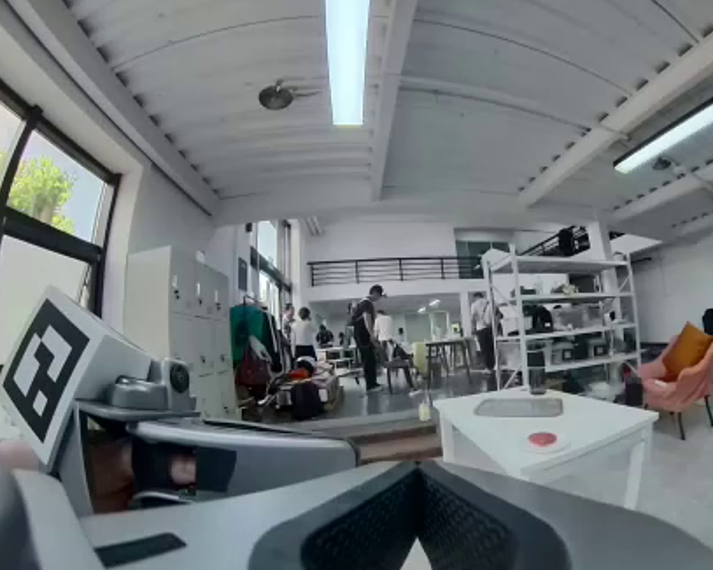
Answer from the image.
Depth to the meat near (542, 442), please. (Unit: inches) 20.1 in
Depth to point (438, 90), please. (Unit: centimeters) 177.7 cm
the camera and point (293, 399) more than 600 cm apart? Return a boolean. false
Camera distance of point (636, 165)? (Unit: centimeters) 154.4 cm
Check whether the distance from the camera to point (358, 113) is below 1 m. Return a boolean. false
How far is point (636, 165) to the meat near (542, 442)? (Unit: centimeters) 278.9 cm
